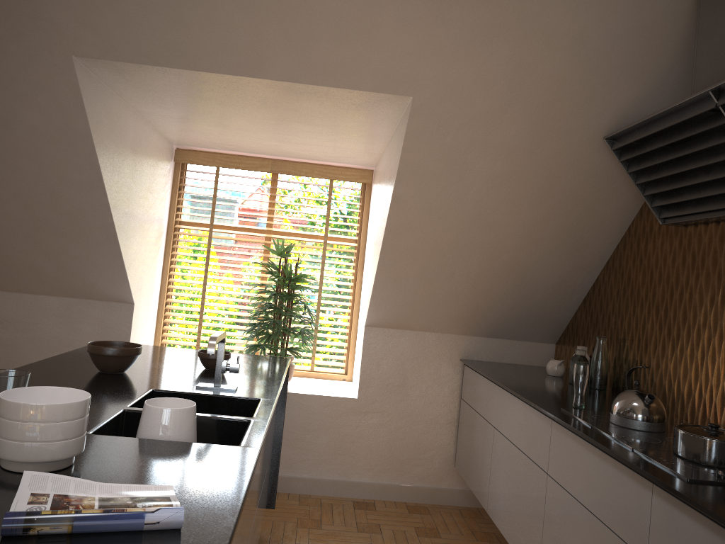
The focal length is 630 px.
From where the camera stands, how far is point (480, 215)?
326 centimetres

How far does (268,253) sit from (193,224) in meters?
0.59

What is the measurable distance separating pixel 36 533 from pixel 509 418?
2386mm

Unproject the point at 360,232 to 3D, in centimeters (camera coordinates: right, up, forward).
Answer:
(-1, 9, 469)

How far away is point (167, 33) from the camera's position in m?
2.55

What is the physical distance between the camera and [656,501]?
1.72m

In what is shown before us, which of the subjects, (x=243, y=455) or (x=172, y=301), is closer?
(x=243, y=455)

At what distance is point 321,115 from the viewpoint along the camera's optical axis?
322cm

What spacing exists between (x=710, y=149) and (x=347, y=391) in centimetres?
261

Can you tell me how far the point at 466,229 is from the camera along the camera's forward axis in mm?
3338

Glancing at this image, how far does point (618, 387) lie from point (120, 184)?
9.33 ft

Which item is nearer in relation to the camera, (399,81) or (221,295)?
(399,81)

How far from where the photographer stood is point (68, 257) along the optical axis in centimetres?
361

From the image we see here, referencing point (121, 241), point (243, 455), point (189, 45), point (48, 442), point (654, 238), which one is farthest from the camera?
point (121, 241)

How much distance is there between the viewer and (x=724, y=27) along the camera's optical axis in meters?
2.13

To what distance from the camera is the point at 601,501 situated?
6.66 ft

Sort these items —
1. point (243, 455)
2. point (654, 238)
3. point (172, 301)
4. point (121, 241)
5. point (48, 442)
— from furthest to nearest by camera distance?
1. point (172, 301)
2. point (121, 241)
3. point (654, 238)
4. point (243, 455)
5. point (48, 442)

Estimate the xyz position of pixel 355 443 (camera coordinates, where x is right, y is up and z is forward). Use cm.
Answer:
(-4, -125, 398)

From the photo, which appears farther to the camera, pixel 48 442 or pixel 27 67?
pixel 27 67

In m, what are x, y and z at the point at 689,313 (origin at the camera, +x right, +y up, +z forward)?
(1.39, -0.29, 2.67)

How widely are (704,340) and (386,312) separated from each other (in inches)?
72.3

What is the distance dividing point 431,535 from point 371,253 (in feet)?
5.59

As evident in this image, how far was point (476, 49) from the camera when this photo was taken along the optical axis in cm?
256
